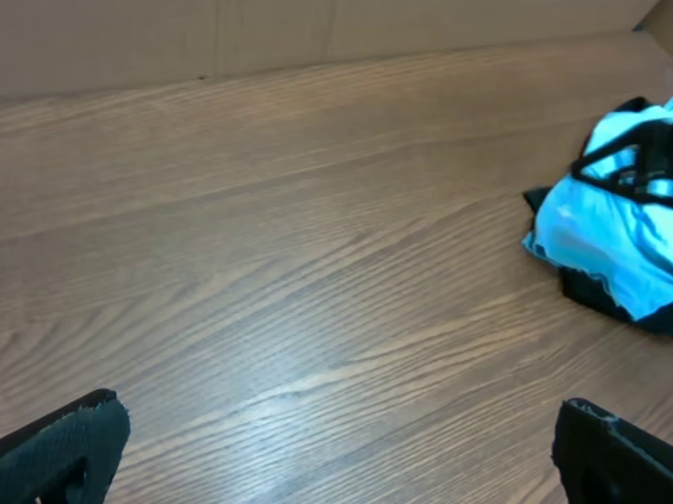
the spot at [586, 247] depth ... 0.516 m
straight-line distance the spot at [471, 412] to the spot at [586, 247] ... 0.240 m
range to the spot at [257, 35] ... 0.535 m
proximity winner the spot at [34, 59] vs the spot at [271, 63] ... the spot at [34, 59]
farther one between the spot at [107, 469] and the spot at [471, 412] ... the spot at [471, 412]
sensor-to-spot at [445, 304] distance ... 0.479 m
